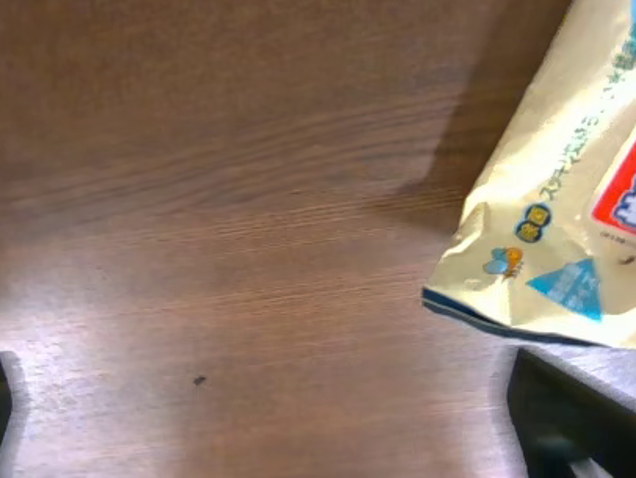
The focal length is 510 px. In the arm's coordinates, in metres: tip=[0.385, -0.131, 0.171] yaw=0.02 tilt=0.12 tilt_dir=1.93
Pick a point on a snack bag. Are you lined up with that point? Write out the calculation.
Snack bag: at (611, 220)
Going straight down, the gripper lands at: (275, 145)
Offset right in the picture: about 0.151 m
Offset up in the picture: about -0.020 m
Picture right, in the arm's axes = (cos(yaw), sin(yaw)) = (cos(0.02), sin(0.02)) = (1.000, 0.020)
Picture up, in the arm's axes = (-sin(yaw), cos(yaw)) = (-0.020, 1.000)
Move = offset right * picture right + offset up * picture up = 0.151 * (1.000, 0.020) + (-0.020) * (-0.020, 1.000) = (0.151, -0.017) m
Goal = tip + move = (0.385, -0.131) + (0.151, -0.017) = (0.536, -0.148) m
Distance to move = sqrt(0.151^2 + (-0.017)^2) = 0.152 m
Lined up (within 0.02 m)? 0.152 >= 0.02, so no
